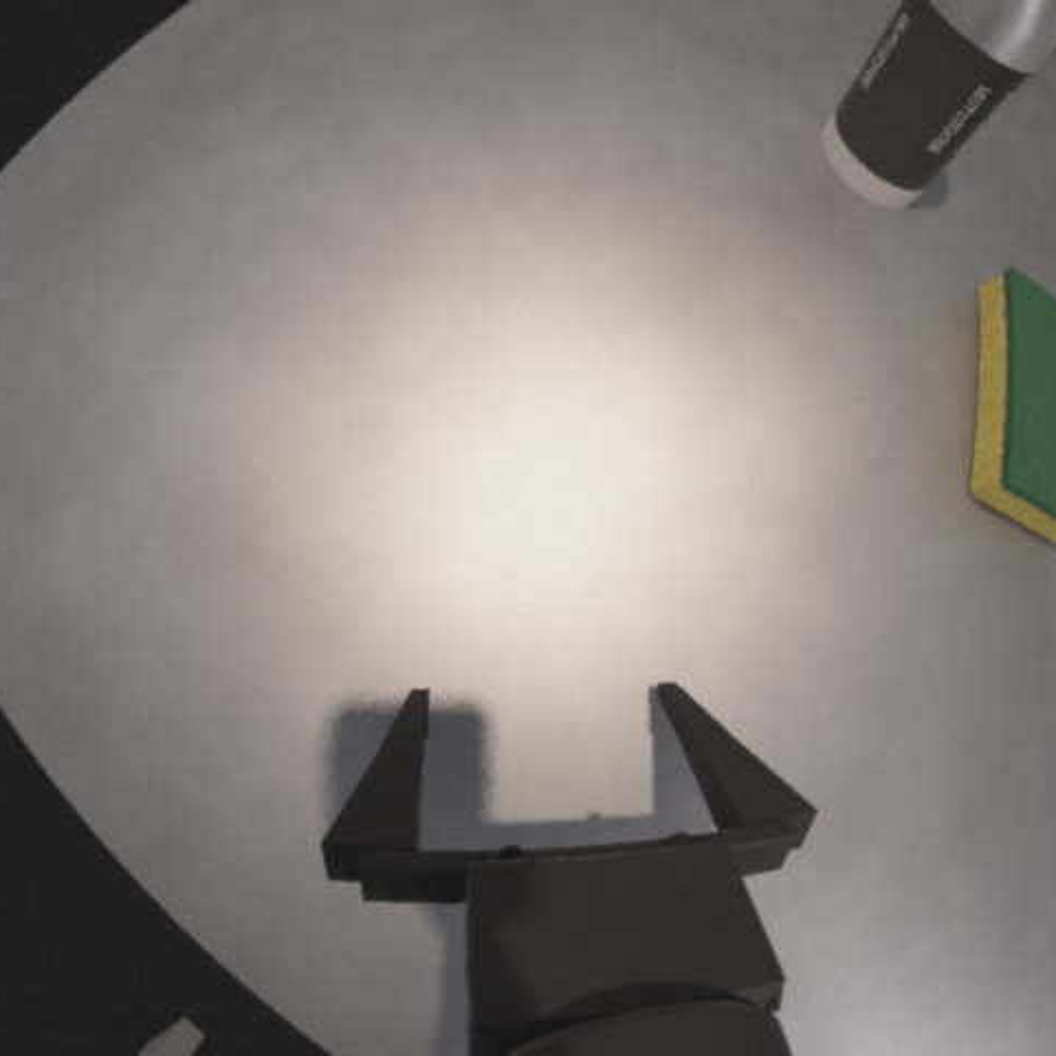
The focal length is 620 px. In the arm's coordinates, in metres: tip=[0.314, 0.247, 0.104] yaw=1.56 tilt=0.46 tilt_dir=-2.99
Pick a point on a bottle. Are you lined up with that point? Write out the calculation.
Bottle: pixel (933, 89)
Where the gripper would land: (543, 686)
Offset right in the picture ~ 0.147 m
Offset up in the picture ~ 0.198 m
Picture right, in the arm's axes = (cos(yaw), sin(yaw)) = (cos(1.56), sin(1.56)) = (0.011, 1.000)
Picture up, in the arm's axes = (-sin(yaw), cos(yaw)) = (-1.000, 0.011)
Move = offset right * picture right + offset up * picture up = 0.147 * (0.011, 1.000) + 0.198 * (-1.000, 0.011) = (-0.196, 0.149) m
Target = tip + move = (0.314, 0.247) + (-0.196, 0.149) = (0.118, 0.396) m
Distance to move = sqrt((-0.196)**2 + 0.149**2) = 0.246 m
Lined up (within 0.02 m)? 0.246 >= 0.02, so no
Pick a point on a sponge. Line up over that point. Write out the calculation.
Sponge: pixel (1039, 410)
Where the gripper would land: (543, 686)
Offset right in the picture ~ 0.202 m
Offset up in the picture ~ 0.092 m
Picture right, in the arm's axes = (cos(yaw), sin(yaw)) = (cos(1.56), sin(1.56)) = (0.011, 1.000)
Picture up, in the arm's axes = (-sin(yaw), cos(yaw)) = (-1.000, 0.011)
Move = offset right * picture right + offset up * picture up = 0.202 * (0.011, 1.000) + 0.092 * (-1.000, 0.011) = (-0.090, 0.203) m
Target = tip + move = (0.314, 0.247) + (-0.090, 0.203) = (0.224, 0.450) m
Distance to move = sqrt((-0.090)**2 + 0.203**2) = 0.222 m
Already lined up (within 0.02 m)? 0.222 >= 0.02, so no
